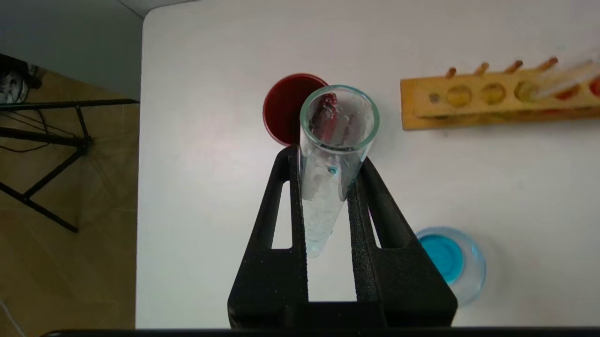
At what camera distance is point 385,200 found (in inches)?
3.84

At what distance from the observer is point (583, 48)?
353mm

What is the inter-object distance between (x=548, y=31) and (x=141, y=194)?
0.593 meters

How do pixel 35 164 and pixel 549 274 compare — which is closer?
pixel 549 274

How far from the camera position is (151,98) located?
47.7 centimetres

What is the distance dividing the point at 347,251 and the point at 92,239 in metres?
1.475

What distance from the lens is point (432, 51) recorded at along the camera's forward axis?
1.279 ft

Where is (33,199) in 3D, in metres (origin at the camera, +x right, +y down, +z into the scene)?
(-1.338, 0.170, 1.523)

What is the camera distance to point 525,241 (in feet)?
1.150

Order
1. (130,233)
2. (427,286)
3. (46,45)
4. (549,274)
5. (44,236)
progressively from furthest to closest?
(44,236) > (130,233) > (46,45) > (549,274) > (427,286)

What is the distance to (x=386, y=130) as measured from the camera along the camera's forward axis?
15.59 inches

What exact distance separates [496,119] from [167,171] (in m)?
0.453

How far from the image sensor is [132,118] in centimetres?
143.4

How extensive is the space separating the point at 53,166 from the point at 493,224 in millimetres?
1873

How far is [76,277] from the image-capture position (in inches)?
56.23

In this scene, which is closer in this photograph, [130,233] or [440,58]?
[440,58]

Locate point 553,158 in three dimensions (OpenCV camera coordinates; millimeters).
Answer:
(301, -9, 351)

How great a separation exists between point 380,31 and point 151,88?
1.174 ft

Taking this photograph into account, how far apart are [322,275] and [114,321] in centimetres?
140.6

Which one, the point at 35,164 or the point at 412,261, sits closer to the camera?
the point at 412,261

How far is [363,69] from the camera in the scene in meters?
0.408

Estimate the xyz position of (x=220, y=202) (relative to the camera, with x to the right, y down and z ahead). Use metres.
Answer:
(-0.111, 0.052, 0.438)

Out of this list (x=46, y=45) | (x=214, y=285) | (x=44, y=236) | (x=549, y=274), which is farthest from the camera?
(x=44, y=236)
